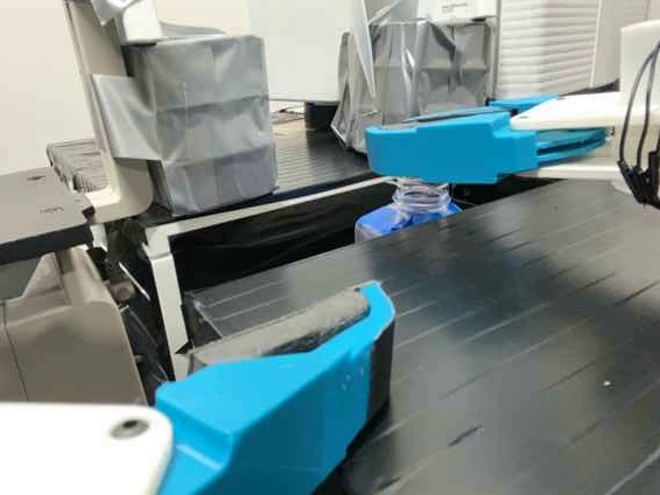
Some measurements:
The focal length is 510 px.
Q1. hey which is further back, the bottle at pixel (418, 202) or pixel (11, 8)
A1. pixel (11, 8)

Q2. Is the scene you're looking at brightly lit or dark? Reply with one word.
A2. Bright

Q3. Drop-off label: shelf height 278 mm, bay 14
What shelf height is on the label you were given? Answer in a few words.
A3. 278 mm

Q4. need distance pixel (248, 174) to the bottle at pixel (418, 202)
Answer in mm.
A4. 121 mm

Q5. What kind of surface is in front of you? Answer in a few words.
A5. A black, scuffed flat surface

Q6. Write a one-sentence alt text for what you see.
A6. Blue gripper fingers reach over a black surface, with a clear-necked container and silver-wrapped boxes behind.

Q7. Which of pixel (582, 433) and pixel (197, 298) is at the front, depth-wise?
A7. pixel (582, 433)

